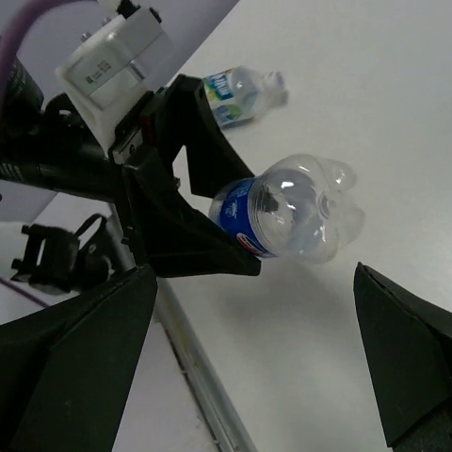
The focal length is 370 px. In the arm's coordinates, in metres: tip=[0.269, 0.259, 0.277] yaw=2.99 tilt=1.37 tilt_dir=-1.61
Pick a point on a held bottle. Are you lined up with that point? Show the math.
Held bottle: at (283, 217)
Where the gripper would land if lowered straight down: (392, 352)
Error right in the image ≈ -0.005 m
Error up in the image ≈ 0.044 m
Image right, in the arm's axes = (cos(yaw), sin(yaw)) = (cos(2.99), sin(2.99)) = (-0.989, 0.151)
Image up, in the arm's axes = (-sin(yaw), cos(yaw)) = (-0.151, -0.989)
Move = error right * image right + error up * image up = -0.005 * (-0.989, 0.151) + 0.044 * (-0.151, -0.989) = (-0.002, -0.044) m
Target = tip + move = (0.269, 0.259) + (-0.002, -0.044) = (0.267, 0.215) m
Distance to move = sqrt((-0.002)^2 + (-0.044)^2) = 0.044 m
Lined up (within 0.02 m)? 0.044 >= 0.02, so no
